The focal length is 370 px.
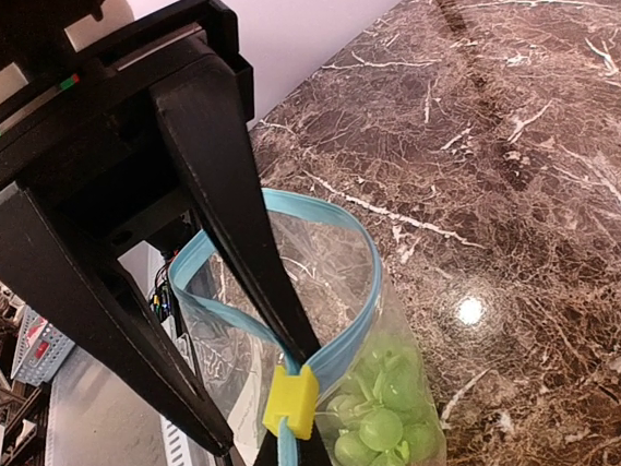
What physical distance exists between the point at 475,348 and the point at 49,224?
250 mm

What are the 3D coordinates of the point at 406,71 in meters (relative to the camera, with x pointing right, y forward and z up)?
(0.138, 0.489, 0.229)

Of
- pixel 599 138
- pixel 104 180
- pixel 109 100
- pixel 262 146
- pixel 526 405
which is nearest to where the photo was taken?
pixel 109 100

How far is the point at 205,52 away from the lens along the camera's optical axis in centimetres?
8.0

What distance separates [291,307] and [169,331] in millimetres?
431

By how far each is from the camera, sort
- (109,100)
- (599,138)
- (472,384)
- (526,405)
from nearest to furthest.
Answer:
(109,100), (526,405), (472,384), (599,138)

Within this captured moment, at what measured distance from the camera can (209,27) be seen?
9.2cm

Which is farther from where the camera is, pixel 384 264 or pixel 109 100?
pixel 384 264

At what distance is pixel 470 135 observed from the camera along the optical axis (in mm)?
345

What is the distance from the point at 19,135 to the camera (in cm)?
6.6

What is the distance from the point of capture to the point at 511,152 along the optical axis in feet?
0.995

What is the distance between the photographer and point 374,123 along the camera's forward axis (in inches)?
18.00

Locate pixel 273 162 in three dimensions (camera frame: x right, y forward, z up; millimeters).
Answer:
(-56, 557, 107)

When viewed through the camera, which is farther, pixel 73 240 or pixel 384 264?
pixel 384 264

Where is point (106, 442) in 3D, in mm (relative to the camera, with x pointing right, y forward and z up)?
(-274, 399, -285)

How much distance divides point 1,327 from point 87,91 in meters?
4.210

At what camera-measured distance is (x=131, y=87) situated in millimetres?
73

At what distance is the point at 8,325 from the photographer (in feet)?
9.261

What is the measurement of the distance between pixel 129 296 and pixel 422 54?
52.9cm

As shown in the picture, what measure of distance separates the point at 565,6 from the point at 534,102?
0.217m

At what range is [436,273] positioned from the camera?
286 mm

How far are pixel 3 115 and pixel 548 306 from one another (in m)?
0.288

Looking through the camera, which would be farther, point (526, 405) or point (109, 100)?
point (526, 405)
